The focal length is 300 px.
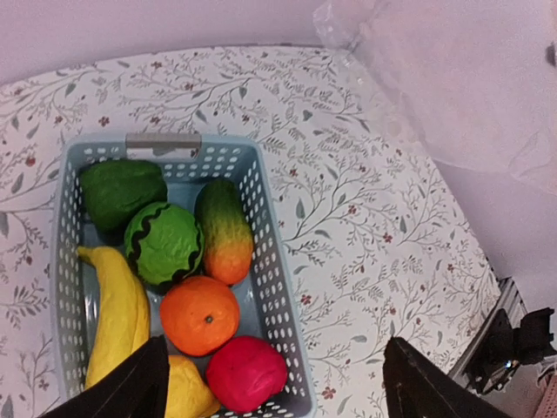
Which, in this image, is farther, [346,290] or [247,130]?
[247,130]

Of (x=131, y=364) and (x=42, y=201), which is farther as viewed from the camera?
(x=42, y=201)

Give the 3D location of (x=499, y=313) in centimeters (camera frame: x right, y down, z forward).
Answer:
(47.1, 22.7, 47.3)

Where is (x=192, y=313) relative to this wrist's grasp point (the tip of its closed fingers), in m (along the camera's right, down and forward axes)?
(-0.070, 0.039, 0.138)

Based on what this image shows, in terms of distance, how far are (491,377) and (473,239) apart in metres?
0.295

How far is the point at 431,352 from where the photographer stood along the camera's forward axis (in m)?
0.381

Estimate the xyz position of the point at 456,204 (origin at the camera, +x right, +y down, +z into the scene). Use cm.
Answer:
(39.5, -0.2, 56.8)

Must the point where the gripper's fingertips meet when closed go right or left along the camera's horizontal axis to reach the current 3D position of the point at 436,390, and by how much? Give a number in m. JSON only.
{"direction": "right", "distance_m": 0.040}

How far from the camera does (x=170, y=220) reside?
9.87 inches

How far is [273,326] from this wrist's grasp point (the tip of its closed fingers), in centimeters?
20.4

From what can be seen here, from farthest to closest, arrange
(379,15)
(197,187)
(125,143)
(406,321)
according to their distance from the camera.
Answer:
(379,15), (406,321), (197,187), (125,143)

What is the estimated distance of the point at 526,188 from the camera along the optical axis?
0.475 m

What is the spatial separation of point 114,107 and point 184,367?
13.76 inches

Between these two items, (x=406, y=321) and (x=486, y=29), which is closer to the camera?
(x=406, y=321)

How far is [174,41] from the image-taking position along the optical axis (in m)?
0.463

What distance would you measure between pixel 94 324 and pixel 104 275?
0.261 feet

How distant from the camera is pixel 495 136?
19.79 inches

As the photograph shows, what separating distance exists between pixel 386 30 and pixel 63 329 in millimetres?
835

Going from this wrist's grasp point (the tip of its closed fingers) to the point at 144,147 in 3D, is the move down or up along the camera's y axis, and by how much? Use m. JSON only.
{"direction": "up", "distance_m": 0.111}

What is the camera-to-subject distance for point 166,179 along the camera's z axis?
0.340 meters

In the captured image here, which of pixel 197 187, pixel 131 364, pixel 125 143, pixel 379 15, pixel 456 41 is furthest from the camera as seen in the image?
pixel 379 15

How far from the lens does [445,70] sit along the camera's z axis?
0.549 metres

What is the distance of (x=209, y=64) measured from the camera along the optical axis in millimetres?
472

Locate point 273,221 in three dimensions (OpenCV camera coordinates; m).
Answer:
(-0.002, 0.016, 0.285)

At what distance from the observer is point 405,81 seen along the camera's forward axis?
64.4 cm

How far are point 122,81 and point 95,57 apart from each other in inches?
3.43

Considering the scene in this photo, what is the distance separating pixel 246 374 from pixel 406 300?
0.953ft
